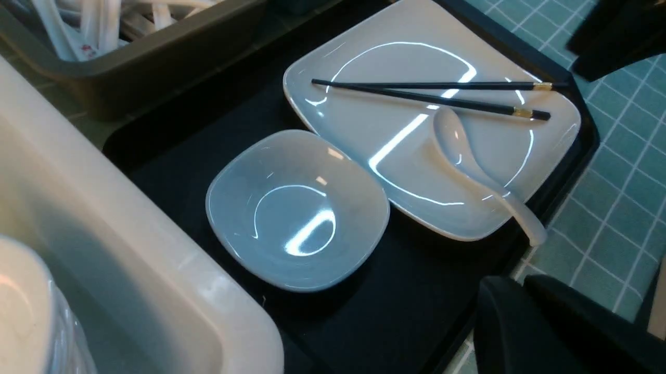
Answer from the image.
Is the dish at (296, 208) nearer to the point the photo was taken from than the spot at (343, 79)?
Yes.

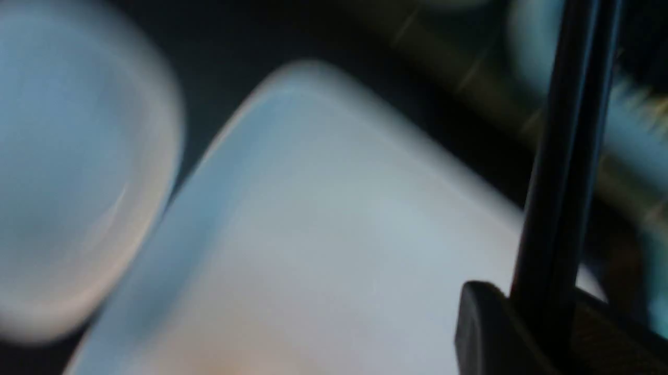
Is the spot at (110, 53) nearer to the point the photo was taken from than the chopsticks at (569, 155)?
No.

